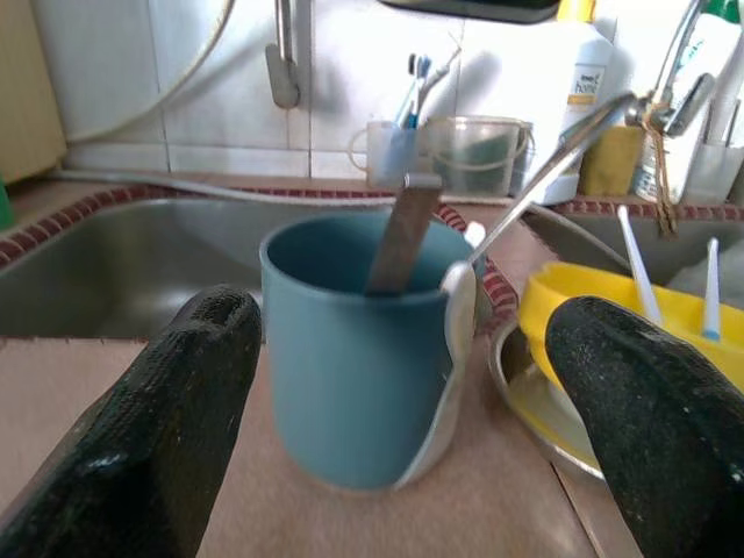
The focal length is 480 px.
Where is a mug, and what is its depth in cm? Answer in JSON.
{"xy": [360, 365], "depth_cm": 15.1}
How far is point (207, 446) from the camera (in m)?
0.073
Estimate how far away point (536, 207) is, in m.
0.561
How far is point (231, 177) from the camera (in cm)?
62.2
